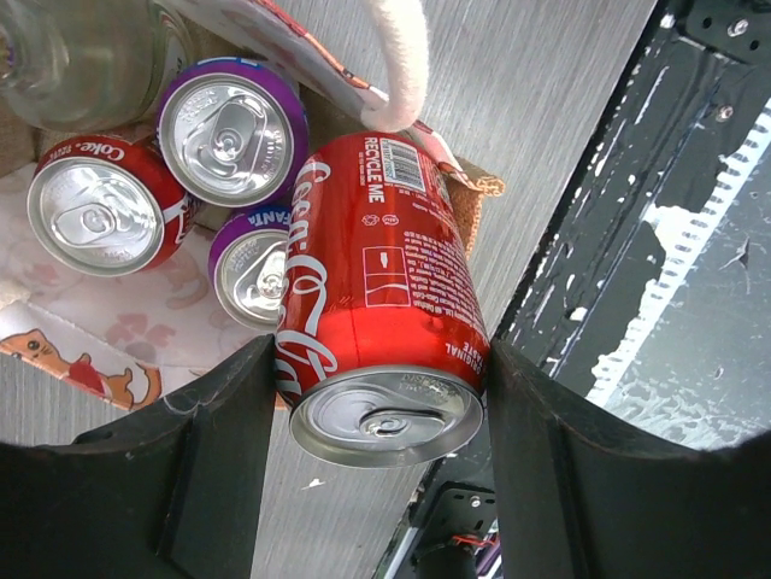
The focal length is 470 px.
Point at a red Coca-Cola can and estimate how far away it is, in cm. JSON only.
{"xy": [383, 346], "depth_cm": 11.8}
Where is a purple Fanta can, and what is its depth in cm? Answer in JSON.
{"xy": [231, 121], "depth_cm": 19.2}
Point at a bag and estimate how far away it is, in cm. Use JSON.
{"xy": [129, 338], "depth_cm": 23.5}
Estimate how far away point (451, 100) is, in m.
0.308
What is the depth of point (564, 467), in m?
0.077
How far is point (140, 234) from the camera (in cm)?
20.9
